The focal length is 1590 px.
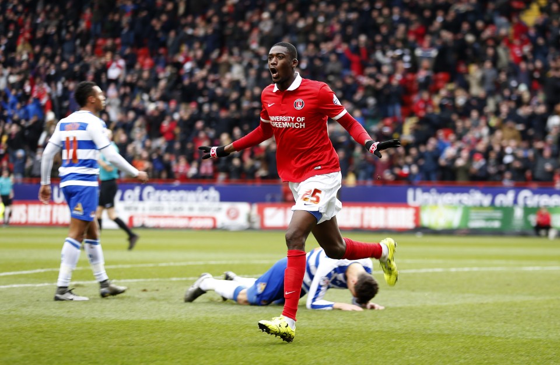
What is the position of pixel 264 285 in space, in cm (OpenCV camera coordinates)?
(-16, 106, 1625)

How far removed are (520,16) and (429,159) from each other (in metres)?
10.2

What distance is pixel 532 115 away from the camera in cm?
4931

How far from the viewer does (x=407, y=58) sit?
54.8 meters

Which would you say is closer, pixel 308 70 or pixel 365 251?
pixel 365 251

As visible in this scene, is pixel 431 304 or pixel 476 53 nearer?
pixel 431 304

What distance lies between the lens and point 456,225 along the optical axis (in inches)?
1966

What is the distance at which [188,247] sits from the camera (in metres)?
35.6

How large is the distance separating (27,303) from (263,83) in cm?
4055

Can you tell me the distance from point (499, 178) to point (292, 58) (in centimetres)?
3651

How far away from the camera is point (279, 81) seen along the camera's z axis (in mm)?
13133

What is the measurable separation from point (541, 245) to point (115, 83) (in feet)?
74.1

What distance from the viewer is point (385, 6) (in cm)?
5891

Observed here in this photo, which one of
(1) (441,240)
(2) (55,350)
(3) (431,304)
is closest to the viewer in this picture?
(2) (55,350)

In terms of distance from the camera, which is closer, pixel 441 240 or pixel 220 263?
pixel 220 263

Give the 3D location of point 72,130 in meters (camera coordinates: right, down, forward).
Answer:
(-2.20, -0.55, 16.83)

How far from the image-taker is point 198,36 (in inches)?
2448

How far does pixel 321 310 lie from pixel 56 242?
23.0 meters

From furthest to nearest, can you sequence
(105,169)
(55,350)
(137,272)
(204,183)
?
(204,183), (105,169), (137,272), (55,350)

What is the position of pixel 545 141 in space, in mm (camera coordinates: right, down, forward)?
(8094, -1247, 48531)

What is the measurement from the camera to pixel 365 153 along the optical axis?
169 feet

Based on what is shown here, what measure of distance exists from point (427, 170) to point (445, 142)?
1083mm

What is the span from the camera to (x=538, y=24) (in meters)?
55.1
